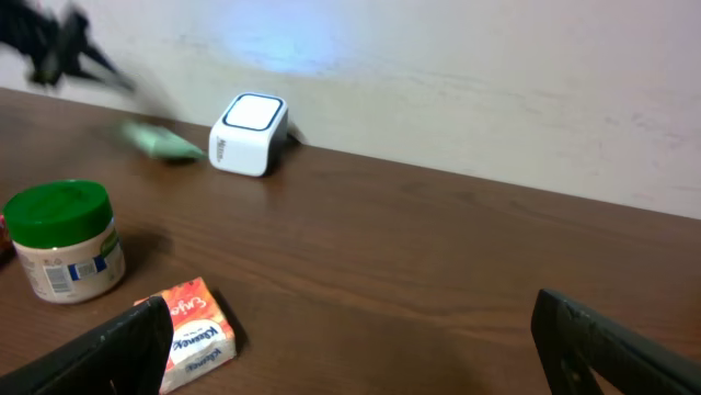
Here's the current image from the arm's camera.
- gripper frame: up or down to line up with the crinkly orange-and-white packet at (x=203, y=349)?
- down
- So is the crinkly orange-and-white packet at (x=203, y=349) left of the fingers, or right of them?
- left
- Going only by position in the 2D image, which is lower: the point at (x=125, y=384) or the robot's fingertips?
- the point at (x=125, y=384)
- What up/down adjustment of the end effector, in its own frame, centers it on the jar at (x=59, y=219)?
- down 1.9 inches
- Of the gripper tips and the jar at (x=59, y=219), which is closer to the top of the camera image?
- the jar at (x=59, y=219)
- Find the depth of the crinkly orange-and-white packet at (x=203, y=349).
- around 9.3 inches
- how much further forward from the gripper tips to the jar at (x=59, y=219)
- around 5.8 inches
